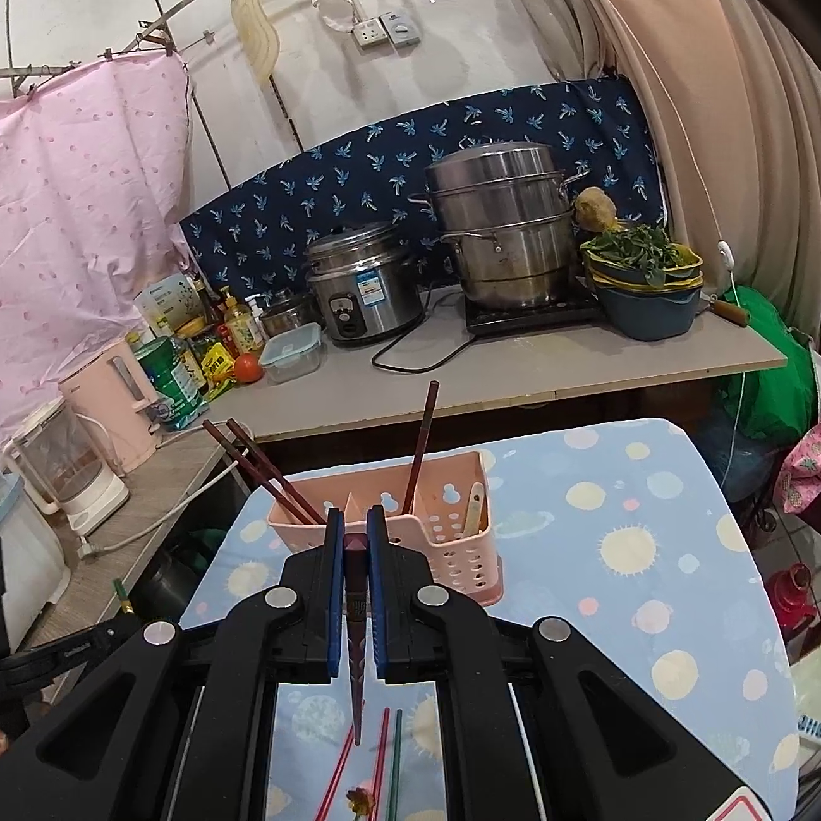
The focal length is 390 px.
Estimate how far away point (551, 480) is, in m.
0.431
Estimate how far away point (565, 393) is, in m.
0.524
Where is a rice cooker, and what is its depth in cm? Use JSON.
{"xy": [361, 277], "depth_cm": 80.2}
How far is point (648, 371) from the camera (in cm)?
47.7
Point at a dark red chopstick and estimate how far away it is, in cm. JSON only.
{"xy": [432, 391], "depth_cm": 30.3}
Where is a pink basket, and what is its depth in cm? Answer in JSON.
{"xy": [467, 565], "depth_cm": 30.4}
